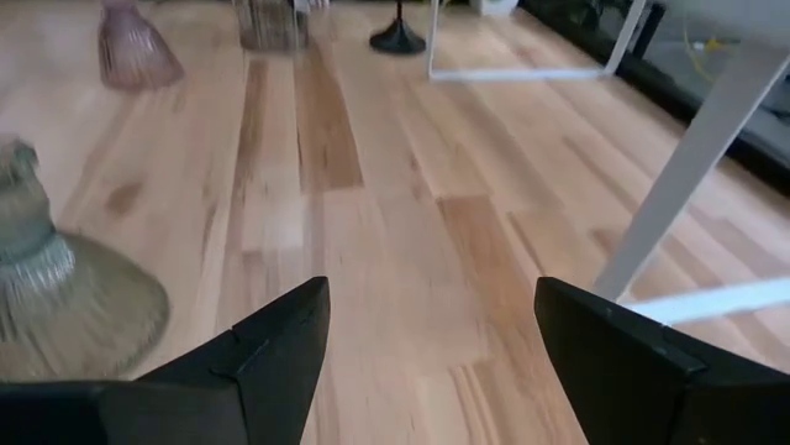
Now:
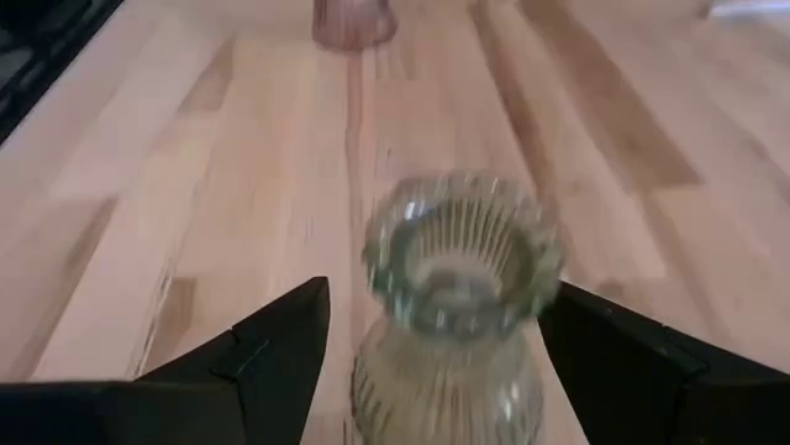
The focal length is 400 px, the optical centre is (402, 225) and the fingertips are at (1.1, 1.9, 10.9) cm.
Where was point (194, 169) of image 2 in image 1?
out of view
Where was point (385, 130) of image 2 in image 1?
[131, 150]
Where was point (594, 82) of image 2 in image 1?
[322, 118]
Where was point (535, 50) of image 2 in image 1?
[288, 96]
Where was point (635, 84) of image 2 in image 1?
[351, 121]
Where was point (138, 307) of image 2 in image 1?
out of view
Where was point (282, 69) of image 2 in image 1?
[59, 102]
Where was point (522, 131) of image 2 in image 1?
[244, 152]
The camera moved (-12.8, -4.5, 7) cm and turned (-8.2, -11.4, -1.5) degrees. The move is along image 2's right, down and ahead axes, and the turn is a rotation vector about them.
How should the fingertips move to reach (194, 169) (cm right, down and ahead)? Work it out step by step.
In image 1: out of view, so can't triangulate
Estimated depth ≈ 23.0 cm
Right of the camera = (x - centre x) * depth / focal length = (194 - 402) * 23.0 / 400 = -12.0 cm
Down from the camera = (y - centre y) * depth / focal length = (169 - 225) * 23.0 / 400 = -3.2 cm
Offset = (right, down, depth) - fingertips = (-12.0, -3.2, 23.0) - (1.1, 1.9, 10.9) = (-13.1, -5.1, 12.1) cm
Would closing now pinch that exact spot? no
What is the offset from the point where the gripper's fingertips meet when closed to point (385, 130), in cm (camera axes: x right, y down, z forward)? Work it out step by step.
In image 1: (131, 150)
Lens distortion: small
Corrected for the turn = (131, 150) rotated by (8.2, 11.4, 1.5) degrees = (230, 94)
Disparity in x = 230 - 385 = -155 px
Pixels from centre = 230 - 402 = -172 px
Depth = (focal length * move right - pixels from centre * move ahead) / disparity = (400 * (-12.8) - (-172) * 7) / (-155) = (-5120 - (-1204)) / (-155) = -3916 / (-155) = 25.3 cm
Right of the camera = (x - centre x) * depth / focal length = (385 - 402) * 25.3 / 400 = -1.1 cm
Down from the camera = (y - centre y) * depth / focal length = (130 - 225) * 25.3 / 400 = -6.0 cm
Offset = (right, down, depth) - fingertips = (-1.1, -6.0, 25.3) - (1.1, 1.9, 10.9) = (-2.2, -7.9, 14.4) cm
Would closing now pinch that exact spot? no
